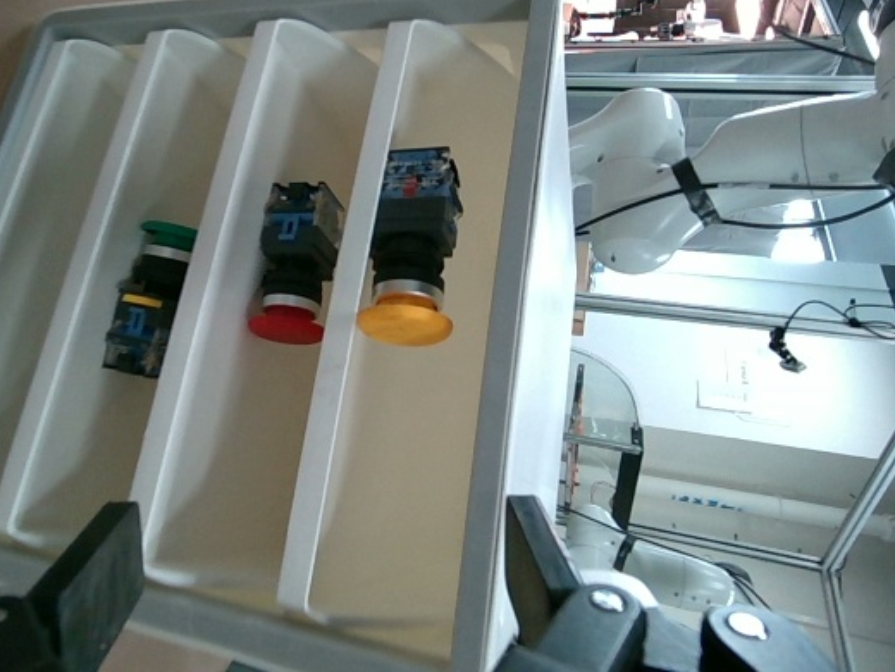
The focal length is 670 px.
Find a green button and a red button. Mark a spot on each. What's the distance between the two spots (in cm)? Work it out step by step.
Green button: pixel (147, 304), depth ≈ 32.3 cm
Red button: pixel (290, 274), depth ≈ 31.9 cm
Difference in the image plane ≈ 7.1 cm
Depth difference = 32.3 - 31.9 = 0.4 cm
Distance = sqrt(difference in the image plane^2 + depth difference^2) = sqrt(7.1^2 + 0.4^2) = 7.1 cm
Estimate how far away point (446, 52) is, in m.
0.309
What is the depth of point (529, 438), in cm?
27.6
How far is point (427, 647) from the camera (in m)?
0.217
